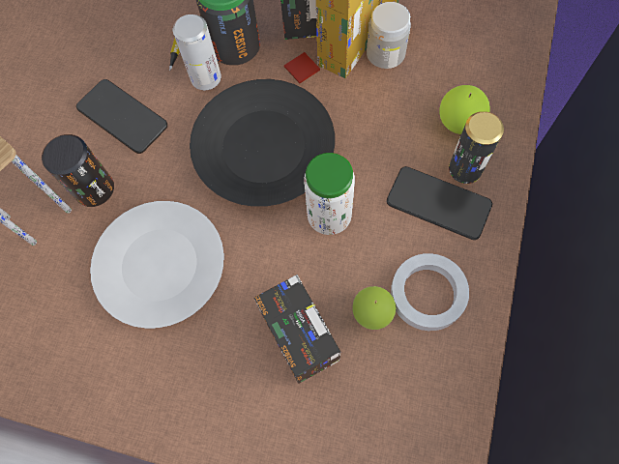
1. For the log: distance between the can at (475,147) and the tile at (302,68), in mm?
That's roughly 354mm.
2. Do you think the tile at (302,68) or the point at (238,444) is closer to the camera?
The point at (238,444) sits closer.
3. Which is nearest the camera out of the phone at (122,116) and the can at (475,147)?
Looks like the can.
